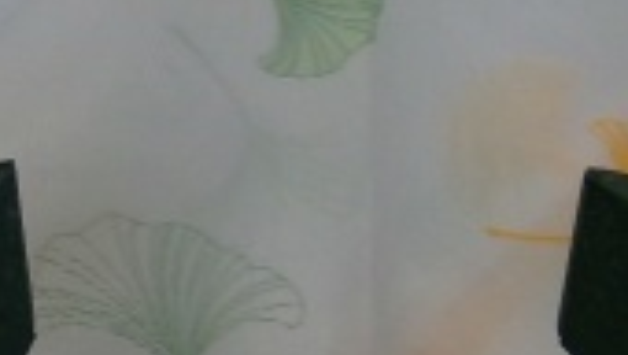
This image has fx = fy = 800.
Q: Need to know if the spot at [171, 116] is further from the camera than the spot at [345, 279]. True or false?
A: true
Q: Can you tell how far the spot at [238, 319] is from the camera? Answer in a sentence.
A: The spot at [238, 319] has a depth from the camera of 16.5 centimeters.
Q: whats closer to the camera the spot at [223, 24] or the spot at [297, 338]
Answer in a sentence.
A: From the camera's viewpoint, the closer of the spot at [223, 24] and the spot at [297, 338] is the spot at [297, 338].
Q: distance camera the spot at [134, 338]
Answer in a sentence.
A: Along the camera's viewing axis, the spot at [134, 338] is 16.0 centimeters out.
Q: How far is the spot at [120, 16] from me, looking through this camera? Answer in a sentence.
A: The estimated depth of the spot at [120, 16] from the camera is 22.7 centimeters.
